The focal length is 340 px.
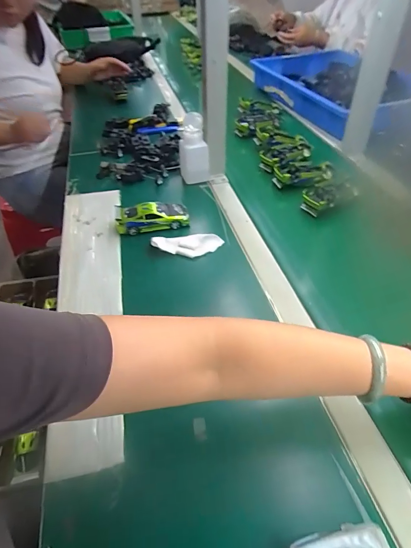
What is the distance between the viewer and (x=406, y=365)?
1.037ft

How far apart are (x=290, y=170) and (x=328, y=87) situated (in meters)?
0.421

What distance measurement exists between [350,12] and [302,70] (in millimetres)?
375

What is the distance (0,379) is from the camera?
7.89 inches

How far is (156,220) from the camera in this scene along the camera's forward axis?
0.609 m

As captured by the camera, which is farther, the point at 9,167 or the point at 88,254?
the point at 9,167

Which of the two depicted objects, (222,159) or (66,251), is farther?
(222,159)

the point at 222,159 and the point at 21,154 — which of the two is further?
the point at 21,154

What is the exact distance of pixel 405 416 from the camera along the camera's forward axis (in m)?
0.400

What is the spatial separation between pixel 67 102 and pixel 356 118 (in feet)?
3.540

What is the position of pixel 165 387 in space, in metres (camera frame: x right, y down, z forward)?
(-0.032, 0.091, 0.276)

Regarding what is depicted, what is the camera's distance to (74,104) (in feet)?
4.420

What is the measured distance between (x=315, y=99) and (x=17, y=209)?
0.969 meters

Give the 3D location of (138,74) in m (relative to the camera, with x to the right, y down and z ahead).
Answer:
(-0.256, -0.765, 1.318)

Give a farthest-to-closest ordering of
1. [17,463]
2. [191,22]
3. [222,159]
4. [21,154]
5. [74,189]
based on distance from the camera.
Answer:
1. [191,22]
2. [21,154]
3. [222,159]
4. [74,189]
5. [17,463]

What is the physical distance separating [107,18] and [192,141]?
78.66 inches

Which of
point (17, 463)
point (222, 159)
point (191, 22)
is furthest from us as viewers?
point (191, 22)

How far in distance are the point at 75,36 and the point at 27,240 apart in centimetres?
113.0

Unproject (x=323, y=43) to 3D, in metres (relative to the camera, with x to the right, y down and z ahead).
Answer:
(0.449, -0.878, 1.312)

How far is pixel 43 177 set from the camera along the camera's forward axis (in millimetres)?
1122

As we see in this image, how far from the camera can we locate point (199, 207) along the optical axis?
74.9 centimetres

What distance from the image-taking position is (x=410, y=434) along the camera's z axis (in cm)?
39.2

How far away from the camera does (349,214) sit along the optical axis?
0.716 metres
